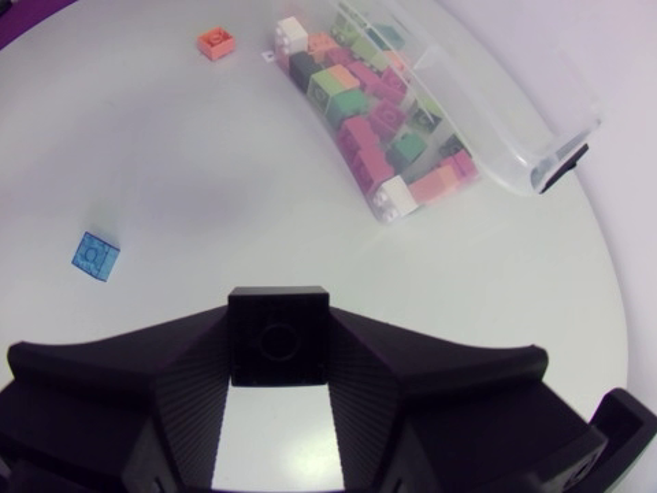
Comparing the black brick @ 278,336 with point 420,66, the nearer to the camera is the black brick @ 278,336.
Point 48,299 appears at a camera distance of 196 millimetres.
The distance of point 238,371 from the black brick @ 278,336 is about 19 millimetres.
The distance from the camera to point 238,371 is 94 millimetres.
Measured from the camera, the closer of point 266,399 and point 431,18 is point 266,399.
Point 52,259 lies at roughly 205 millimetres from the camera.
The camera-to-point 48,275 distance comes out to 201 millimetres.
